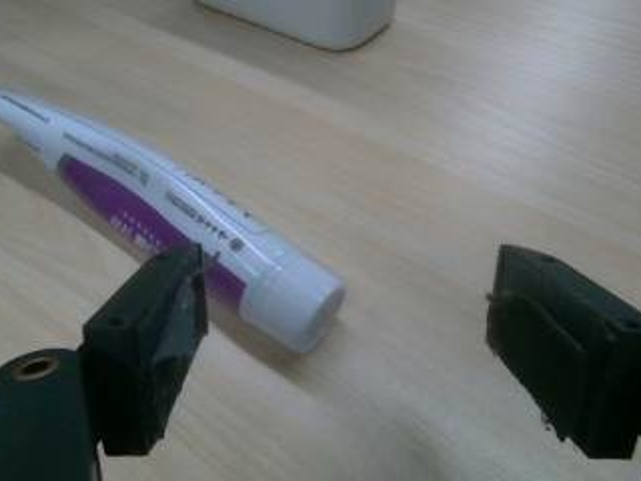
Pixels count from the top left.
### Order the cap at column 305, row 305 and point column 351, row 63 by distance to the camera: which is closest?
the cap at column 305, row 305

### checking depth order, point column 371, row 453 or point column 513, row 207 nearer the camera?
point column 371, row 453

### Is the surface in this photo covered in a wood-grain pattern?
Yes, light wood grain.

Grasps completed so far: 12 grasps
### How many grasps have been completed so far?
12 grasps

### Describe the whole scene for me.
A white squeeze tube with a purple panel and printed text lies on a light wood-grain surface. Two dark gripper fingers reach in from the lower left and right. Part of a white object with a rounded corner shows at the top edge.

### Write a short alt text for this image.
A white and purple tube lies on a pale wooden surface near the open jaws of a dark gripper.

